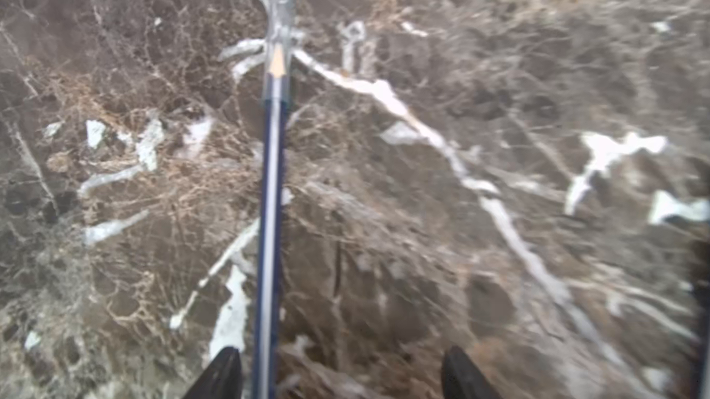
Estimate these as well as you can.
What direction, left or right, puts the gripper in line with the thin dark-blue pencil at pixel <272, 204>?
Relative to my fingers, the thin dark-blue pencil at pixel <272, 204> is on my left.

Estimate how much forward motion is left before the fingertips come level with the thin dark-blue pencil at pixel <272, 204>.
Projected onto the approach axis, the distance from the fingertips to the thin dark-blue pencil at pixel <272, 204> comes to 4 centimeters.

